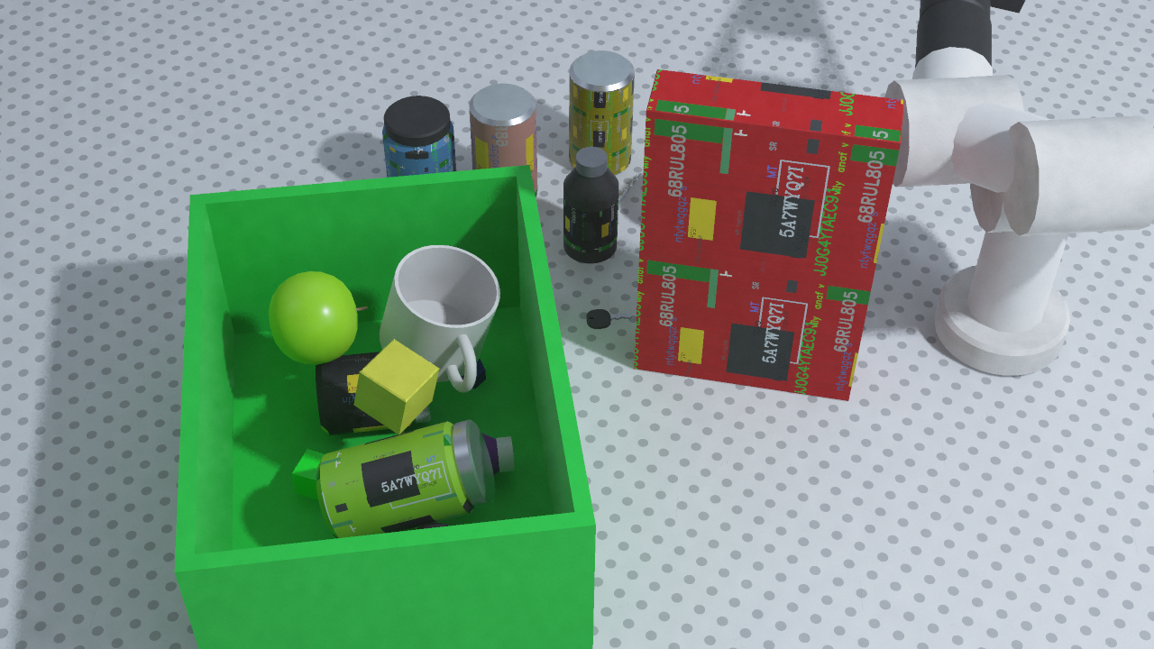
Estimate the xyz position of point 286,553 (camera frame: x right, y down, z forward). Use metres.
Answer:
(-0.207, 0.163, 1.119)

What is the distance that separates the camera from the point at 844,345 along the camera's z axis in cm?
139.1

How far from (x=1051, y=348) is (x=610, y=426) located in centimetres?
41.4

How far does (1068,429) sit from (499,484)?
0.516 m

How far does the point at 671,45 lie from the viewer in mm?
1812

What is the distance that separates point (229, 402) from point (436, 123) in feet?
1.168

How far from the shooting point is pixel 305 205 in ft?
4.553

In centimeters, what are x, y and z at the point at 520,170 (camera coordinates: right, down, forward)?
(-5.0, -13.7, 140.3)

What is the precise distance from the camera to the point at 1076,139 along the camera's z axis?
124.3 centimetres

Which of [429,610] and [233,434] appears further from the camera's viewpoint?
[233,434]

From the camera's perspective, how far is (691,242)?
1.338 m

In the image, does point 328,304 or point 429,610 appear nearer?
point 429,610

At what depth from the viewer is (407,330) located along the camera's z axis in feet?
4.360

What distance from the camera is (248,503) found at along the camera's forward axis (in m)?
1.356

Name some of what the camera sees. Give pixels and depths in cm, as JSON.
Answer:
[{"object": "key", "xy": [603, 318], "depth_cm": 150.9}, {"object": "mug", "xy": [446, 300], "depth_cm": 141.9}]

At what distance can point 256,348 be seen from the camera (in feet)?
4.855

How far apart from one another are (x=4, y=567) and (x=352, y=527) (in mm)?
305

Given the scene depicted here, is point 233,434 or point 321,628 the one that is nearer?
point 321,628
